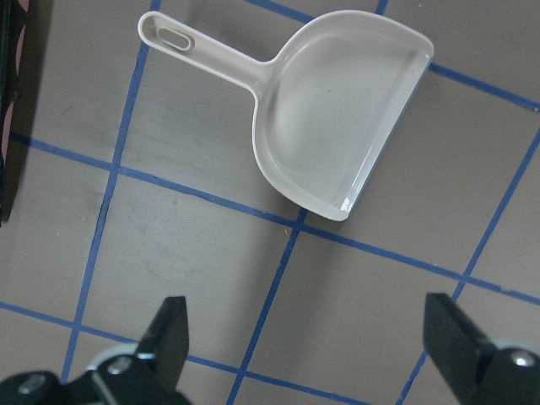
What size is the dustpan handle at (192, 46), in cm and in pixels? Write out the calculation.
Physical size ≈ 13.7 cm
Edges: (139, 21), (265, 82)
Size in the image = sqrt((265 - 139)^2 + (82 - 21)^2) = 140 px
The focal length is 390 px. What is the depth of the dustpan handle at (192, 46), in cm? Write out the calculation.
Distance from the camera = focal length * physical size / size in the image = 390 * 13.7 / 140 = 38.2 cm
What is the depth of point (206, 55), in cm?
41.0
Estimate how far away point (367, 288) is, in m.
0.534
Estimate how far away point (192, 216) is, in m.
0.504
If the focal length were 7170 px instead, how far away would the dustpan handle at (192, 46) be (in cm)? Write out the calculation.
Distance from the camera = focal length * physical size / size in the image = 7170 * 13.7 / 140 = 701.6 cm
